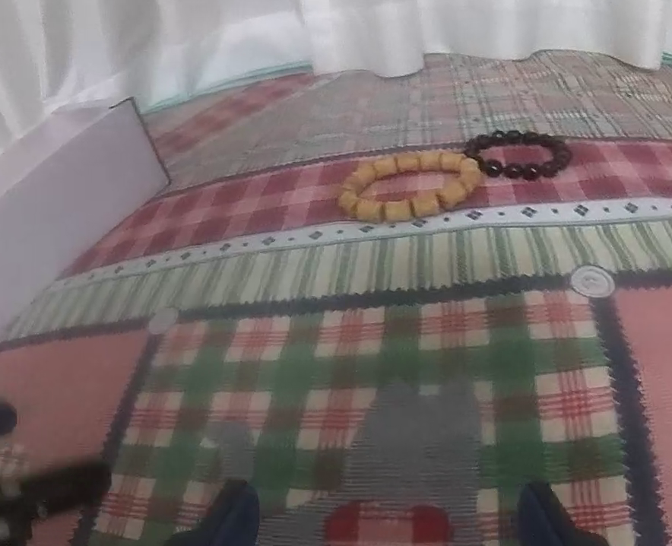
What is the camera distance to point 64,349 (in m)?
0.292

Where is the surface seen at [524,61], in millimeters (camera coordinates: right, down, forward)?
(208, -257, 478)

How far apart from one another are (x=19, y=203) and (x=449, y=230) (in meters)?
0.347

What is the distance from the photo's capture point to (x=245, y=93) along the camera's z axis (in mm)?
608

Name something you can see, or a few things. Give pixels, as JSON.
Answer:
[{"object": "black bracelet", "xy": [518, 154]}, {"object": "yellow bracelet", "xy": [412, 185]}]

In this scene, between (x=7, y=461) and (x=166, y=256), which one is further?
(x=166, y=256)

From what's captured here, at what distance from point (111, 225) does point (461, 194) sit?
1.037ft

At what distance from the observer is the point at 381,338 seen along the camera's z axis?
22.1 cm

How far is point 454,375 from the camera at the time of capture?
0.194 m

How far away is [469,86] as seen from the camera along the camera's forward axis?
17.45 inches

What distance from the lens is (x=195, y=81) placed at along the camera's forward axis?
0.672 m

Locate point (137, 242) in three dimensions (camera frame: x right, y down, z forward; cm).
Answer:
(-16.8, -3.1, 37.1)

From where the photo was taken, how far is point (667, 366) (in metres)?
0.164

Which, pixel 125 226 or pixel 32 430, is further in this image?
pixel 125 226

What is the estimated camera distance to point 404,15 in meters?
0.457

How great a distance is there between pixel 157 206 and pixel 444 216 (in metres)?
0.267

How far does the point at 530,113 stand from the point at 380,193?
173 mm

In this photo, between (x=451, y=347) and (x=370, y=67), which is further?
(x=370, y=67)
